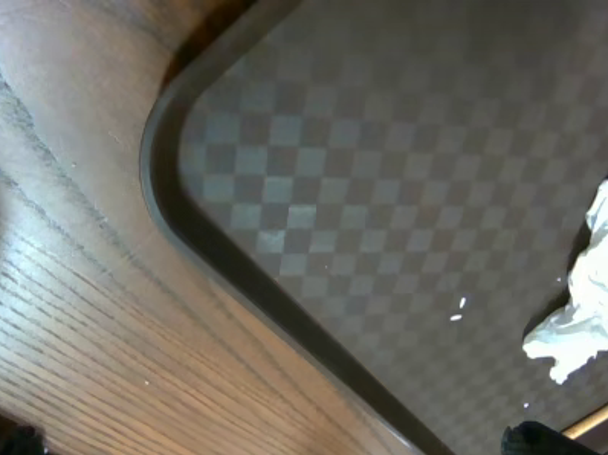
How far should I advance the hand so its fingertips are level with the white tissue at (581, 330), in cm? 17.5
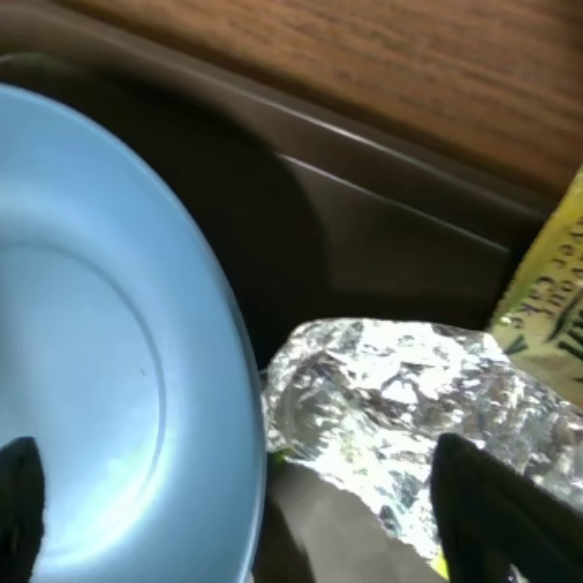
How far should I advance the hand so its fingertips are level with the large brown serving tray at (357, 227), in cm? 9.2
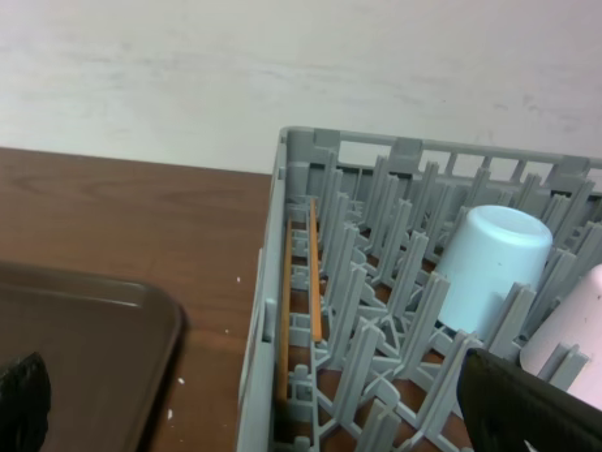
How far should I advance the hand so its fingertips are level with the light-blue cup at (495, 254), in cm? 18.7
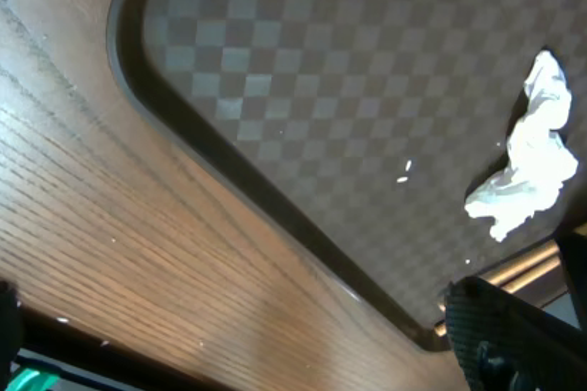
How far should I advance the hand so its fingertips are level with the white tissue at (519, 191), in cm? 17.6
